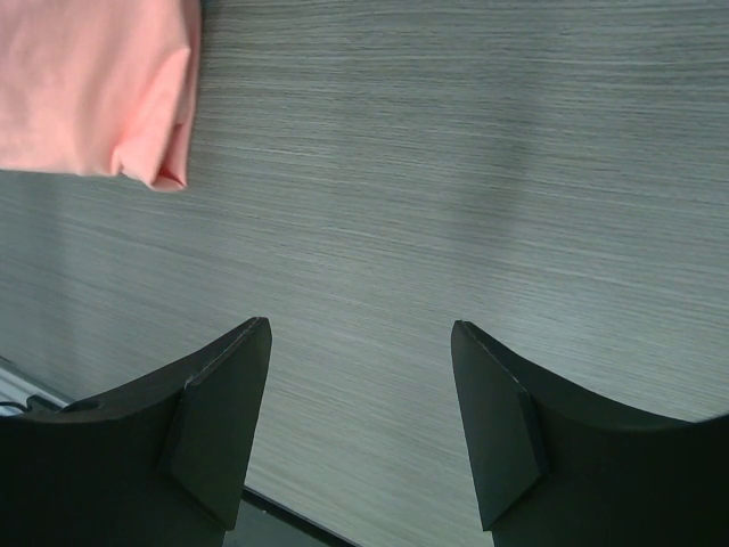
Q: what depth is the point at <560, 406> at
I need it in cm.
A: 7.5 cm from the camera.
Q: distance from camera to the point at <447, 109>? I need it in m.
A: About 0.280 m from the camera.
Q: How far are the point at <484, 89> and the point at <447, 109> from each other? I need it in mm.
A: Just about 25 mm.
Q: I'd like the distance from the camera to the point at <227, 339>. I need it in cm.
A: Roughly 11.6 cm.
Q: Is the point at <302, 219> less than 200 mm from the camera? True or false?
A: false
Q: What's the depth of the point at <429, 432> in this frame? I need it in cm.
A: 33.9 cm, roughly.
